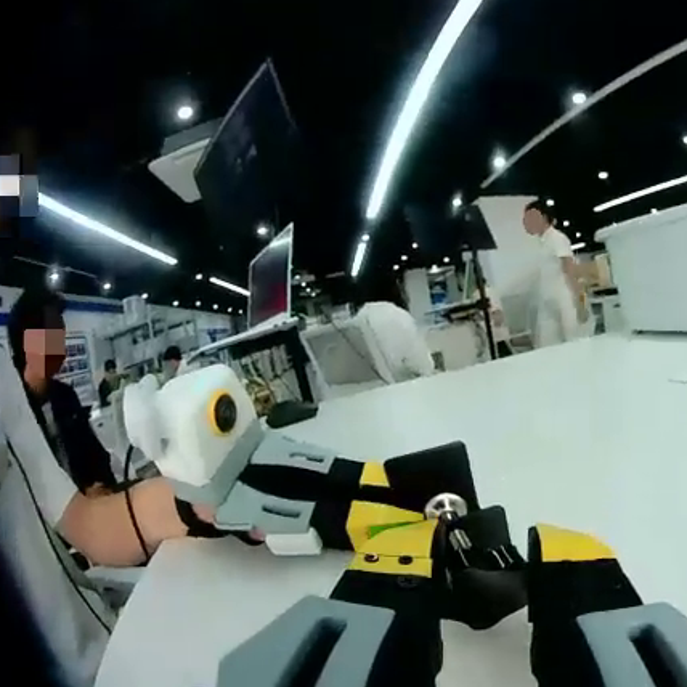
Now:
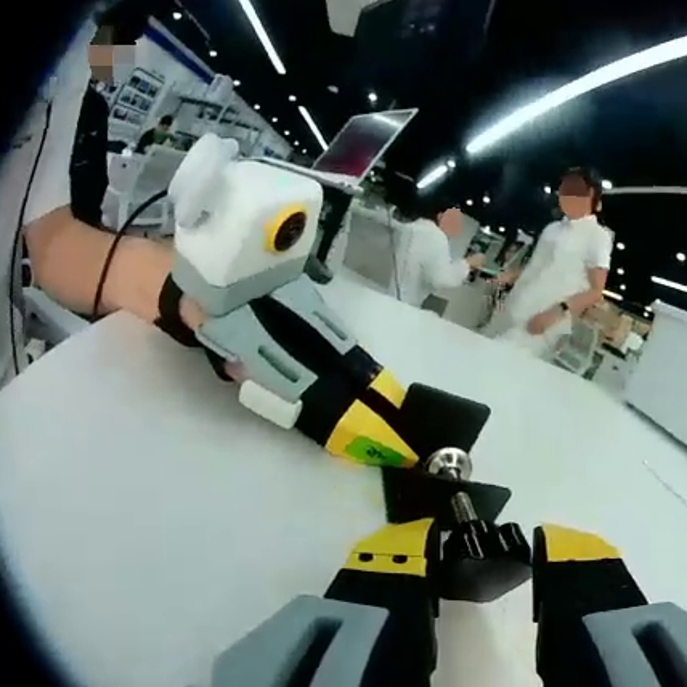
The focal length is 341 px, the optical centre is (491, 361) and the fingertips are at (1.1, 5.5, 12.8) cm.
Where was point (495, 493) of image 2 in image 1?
[489, 515]
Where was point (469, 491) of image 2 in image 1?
[463, 526]
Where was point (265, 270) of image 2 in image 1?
[230, 451]
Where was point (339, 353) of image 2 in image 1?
[324, 474]
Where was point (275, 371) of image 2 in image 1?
[281, 517]
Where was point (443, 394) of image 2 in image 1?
[412, 455]
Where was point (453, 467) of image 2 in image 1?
[447, 511]
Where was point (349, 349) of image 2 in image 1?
[330, 465]
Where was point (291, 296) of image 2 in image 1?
[267, 453]
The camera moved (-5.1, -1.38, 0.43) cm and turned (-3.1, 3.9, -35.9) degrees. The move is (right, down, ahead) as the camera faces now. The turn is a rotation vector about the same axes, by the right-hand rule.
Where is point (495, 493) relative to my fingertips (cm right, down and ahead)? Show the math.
In image 1: (489, 515)
Lens distortion: small
With the camera's turn undone = (489, 515) rotated by (3.1, -3.9, 35.9) degrees = (384, 459)
Disparity in x = 384 − 495 = -111 px
Pixels from centre = 384 − 491 = -107 px
Depth = (focal length × move right − pixels from centre × move ahead) / disparity = (341 × (-5.1) − (-107) × 0.43) / (-111) = (-1739.1 − (-46.01)) / (-111) = -1693.09 / (-111) = 15.3 cm
Right of the camera ≈ 0.2 cm
Down from the camera ≈ 6.2 cm
Offset = (right, down, depth) − fingertips = (0.2, 6.2, 15.3) − (1.1, 5.5, 12.8) = (-0.9, 0.7, 2.5) cm
Between the fingers? no
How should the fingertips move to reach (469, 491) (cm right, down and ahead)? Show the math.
In image 1: (463, 526)
Lens distortion: too large to triangulate
Estimated depth ≈ 13.8 cm
Right of the camera ≈ -0.9 cm
Down from the camera ≈ 5.6 cm
Offset = (right, down, depth) − fingertips = (-0.9, 5.6, 13.8) − (1.1, 5.5, 12.8) = (-2.0, 0.1, 1.0) cm
Between the fingers? maybe
